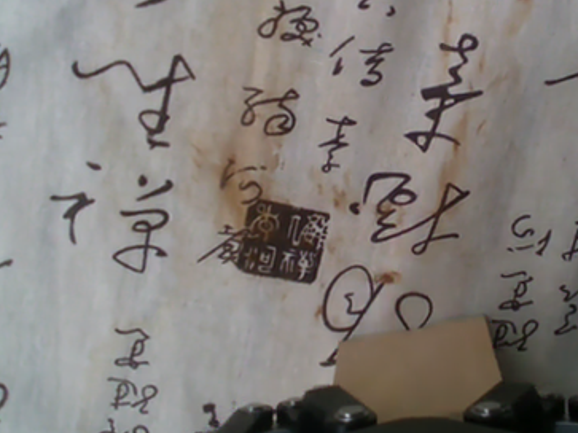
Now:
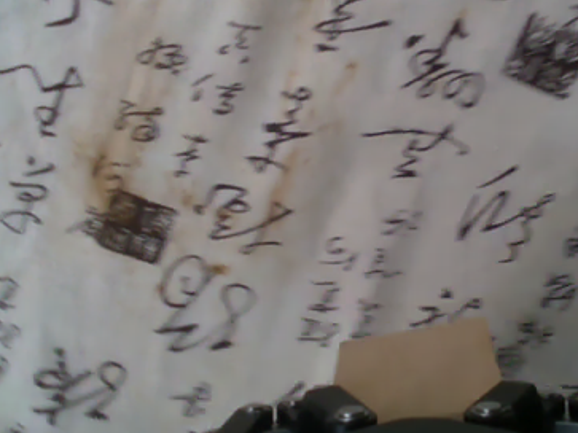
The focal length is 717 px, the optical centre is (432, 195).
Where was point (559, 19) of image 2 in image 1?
out of view
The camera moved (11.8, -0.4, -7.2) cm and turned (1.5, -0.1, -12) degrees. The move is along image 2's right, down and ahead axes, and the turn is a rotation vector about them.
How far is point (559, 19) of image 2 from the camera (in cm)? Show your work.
Same point in image 1: out of view, so can't triangulate
Depth ≈ 31.3 cm
